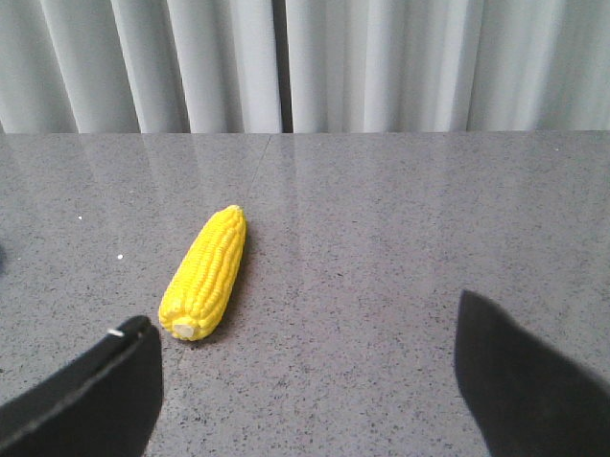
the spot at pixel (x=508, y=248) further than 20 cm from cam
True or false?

True

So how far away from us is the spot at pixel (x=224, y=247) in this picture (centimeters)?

43.1 cm

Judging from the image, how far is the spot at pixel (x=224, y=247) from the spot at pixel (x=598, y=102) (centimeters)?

60.9 cm

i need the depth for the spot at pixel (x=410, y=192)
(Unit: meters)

0.587 m

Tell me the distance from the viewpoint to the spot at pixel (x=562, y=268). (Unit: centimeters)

45.4 cm

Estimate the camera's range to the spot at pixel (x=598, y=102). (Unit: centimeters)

70.0 cm

